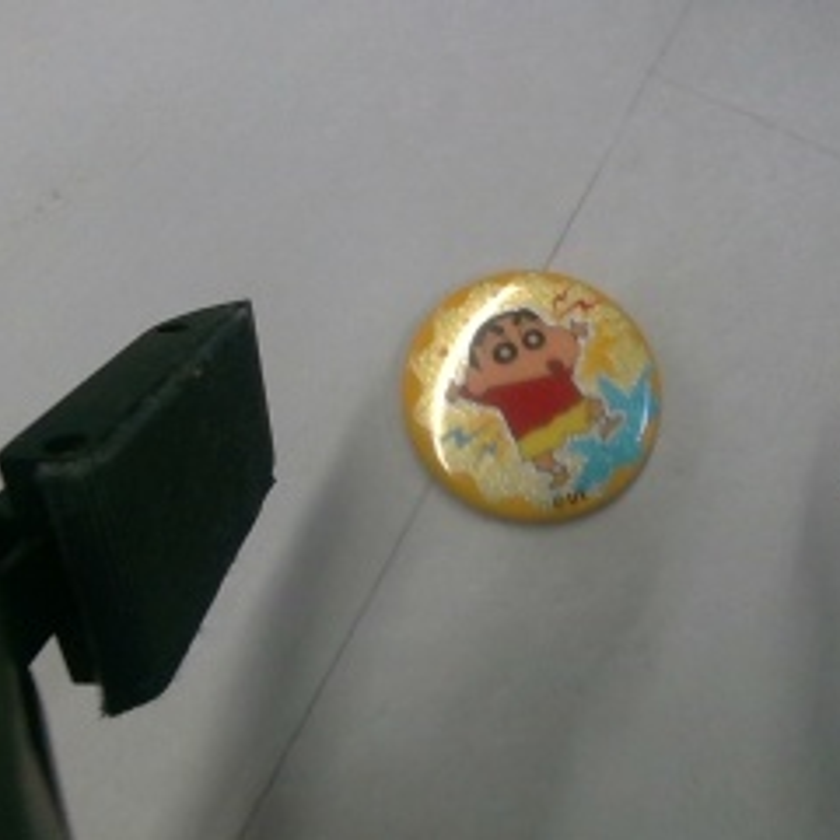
### How far is the round yellow badge at [530, 376] from where the picture was taken (inches)? Digits only.
5.0

### How wide is the round yellow badge at [530, 376] where the fingers would close on it (inches)? Digits only.
1.7

